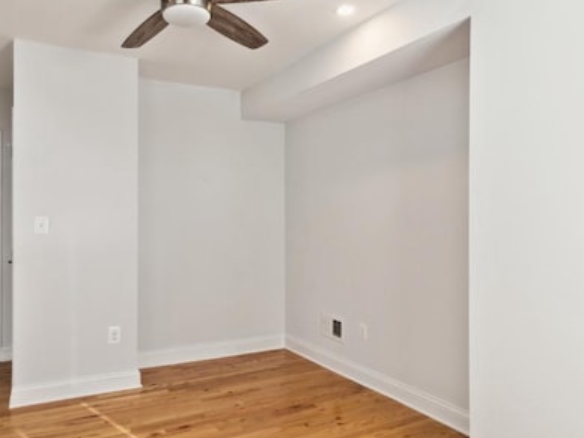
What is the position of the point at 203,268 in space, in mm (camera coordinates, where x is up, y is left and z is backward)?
(-472, 839, -4158)

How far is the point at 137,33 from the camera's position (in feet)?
8.00

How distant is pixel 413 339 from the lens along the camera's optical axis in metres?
3.23

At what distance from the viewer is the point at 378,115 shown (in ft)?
11.7

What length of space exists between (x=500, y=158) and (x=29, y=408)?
10.5ft

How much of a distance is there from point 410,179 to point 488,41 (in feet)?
3.86

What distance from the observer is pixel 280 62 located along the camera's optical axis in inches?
142

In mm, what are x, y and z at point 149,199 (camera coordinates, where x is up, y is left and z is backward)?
(171, 1275, -3914)

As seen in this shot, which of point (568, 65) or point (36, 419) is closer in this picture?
point (568, 65)

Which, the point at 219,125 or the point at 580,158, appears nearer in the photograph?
the point at 580,158

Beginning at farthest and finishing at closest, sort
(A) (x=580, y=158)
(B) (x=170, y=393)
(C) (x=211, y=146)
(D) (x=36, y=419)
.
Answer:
1. (C) (x=211, y=146)
2. (B) (x=170, y=393)
3. (D) (x=36, y=419)
4. (A) (x=580, y=158)

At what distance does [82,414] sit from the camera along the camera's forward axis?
278cm

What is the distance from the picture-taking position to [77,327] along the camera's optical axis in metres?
3.13

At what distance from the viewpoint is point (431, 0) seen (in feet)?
8.30

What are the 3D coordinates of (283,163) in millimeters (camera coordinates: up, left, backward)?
(553, 105, -4633)

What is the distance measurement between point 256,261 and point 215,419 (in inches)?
72.9

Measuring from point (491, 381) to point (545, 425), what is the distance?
0.27m

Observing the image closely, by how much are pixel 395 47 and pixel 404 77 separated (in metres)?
0.56

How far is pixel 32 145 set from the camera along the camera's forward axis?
3011 mm

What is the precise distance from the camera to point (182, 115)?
13.4ft

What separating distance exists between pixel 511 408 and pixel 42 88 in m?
3.40

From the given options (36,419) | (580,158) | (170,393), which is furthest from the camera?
(170,393)
